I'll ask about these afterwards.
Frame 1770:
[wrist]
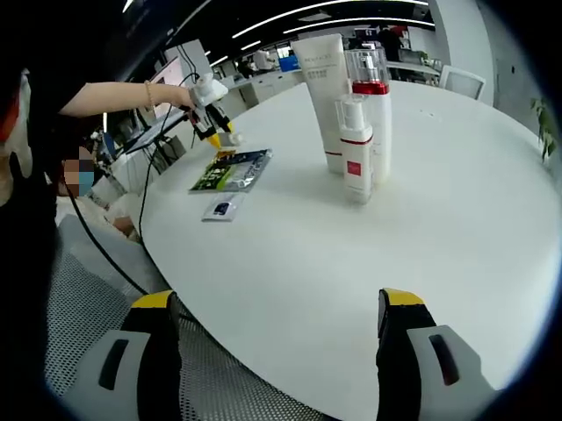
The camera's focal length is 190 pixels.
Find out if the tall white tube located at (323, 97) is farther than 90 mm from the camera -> yes
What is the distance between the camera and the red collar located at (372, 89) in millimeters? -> 134 mm
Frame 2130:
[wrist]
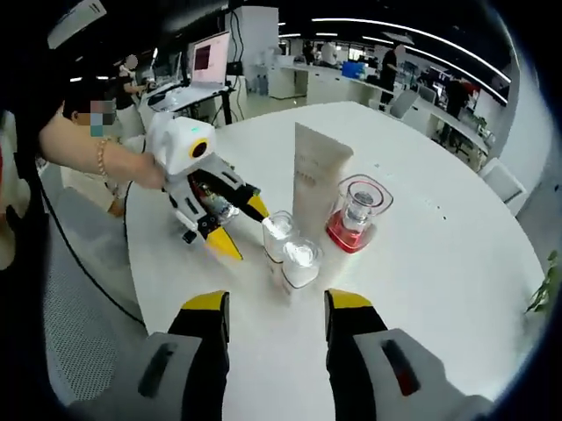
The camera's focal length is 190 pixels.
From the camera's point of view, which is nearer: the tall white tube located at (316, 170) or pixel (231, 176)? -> the tall white tube located at (316, 170)
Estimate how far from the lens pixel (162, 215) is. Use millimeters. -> 333 mm
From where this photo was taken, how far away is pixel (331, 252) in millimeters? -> 158 mm
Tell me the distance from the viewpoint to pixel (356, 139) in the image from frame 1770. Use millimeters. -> 149 mm
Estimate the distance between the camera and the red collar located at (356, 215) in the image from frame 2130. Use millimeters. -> 130 mm
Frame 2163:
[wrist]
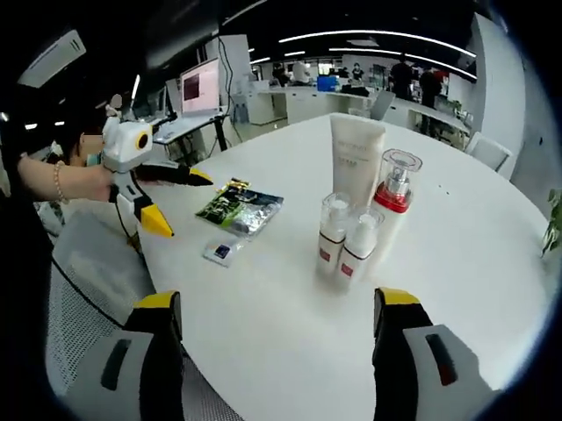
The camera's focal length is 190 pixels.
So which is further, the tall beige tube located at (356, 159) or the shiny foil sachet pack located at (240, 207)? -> the shiny foil sachet pack
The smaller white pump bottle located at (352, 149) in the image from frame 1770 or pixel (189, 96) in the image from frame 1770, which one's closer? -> the smaller white pump bottle located at (352, 149) in the image from frame 1770
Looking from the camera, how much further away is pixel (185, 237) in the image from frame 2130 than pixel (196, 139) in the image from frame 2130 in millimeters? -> 115 mm
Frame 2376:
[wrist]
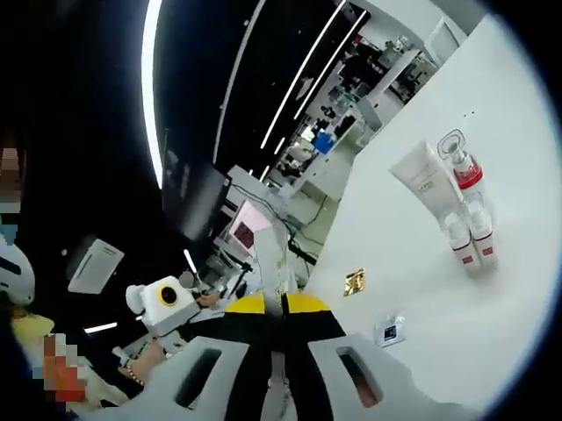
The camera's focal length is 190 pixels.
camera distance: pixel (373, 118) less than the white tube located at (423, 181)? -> no
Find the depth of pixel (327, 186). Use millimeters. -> 3036 mm
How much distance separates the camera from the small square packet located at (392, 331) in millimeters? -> 211 mm
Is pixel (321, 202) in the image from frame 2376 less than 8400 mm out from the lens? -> yes
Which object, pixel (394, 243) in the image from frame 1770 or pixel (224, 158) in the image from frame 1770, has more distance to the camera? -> pixel (224, 158) in the image from frame 1770
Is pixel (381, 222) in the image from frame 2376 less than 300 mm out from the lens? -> no
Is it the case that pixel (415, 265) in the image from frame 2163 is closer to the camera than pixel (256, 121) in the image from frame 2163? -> yes
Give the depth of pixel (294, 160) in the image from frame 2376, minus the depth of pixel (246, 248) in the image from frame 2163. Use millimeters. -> 4792 mm
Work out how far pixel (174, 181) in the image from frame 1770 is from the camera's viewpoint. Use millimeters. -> 441 mm
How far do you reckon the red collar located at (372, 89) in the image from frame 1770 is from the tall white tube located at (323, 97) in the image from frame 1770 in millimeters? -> 64 mm
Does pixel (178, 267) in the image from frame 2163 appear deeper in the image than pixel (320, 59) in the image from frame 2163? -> no
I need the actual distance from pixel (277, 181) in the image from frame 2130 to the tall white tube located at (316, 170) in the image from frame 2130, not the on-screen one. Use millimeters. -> 239 mm
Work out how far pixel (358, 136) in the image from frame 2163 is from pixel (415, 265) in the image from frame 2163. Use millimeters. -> 218 mm
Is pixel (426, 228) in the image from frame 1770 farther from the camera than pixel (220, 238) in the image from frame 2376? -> no
